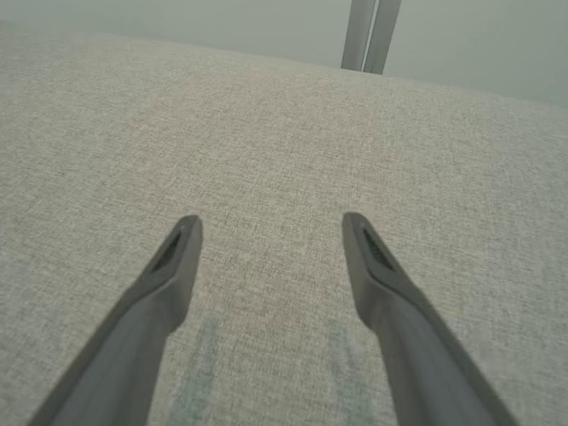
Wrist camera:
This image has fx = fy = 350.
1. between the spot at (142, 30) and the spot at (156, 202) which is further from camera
the spot at (142, 30)
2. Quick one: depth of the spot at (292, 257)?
15.8 centimeters
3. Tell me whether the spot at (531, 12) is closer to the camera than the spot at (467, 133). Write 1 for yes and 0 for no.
0
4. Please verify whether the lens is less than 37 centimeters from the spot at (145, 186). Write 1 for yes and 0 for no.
1
